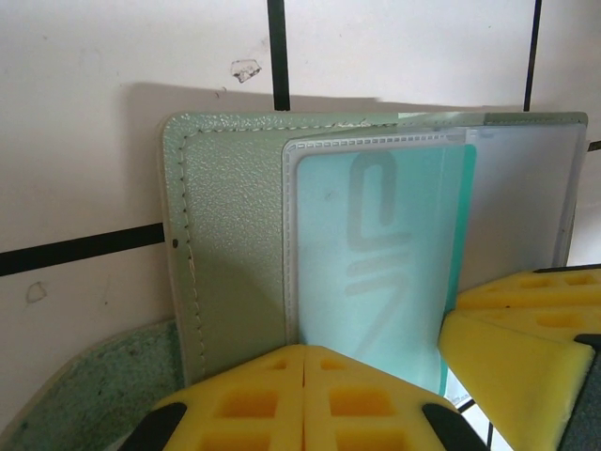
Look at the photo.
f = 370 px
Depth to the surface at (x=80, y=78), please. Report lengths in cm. 6.1 centimetres.
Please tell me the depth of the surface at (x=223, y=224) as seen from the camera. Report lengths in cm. 7.4 centimetres.
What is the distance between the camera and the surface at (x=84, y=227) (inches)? 2.6 inches.
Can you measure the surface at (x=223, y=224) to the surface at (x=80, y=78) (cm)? 3.4 centimetres.
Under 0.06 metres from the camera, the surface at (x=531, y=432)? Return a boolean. False
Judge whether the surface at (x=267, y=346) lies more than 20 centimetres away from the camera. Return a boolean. False
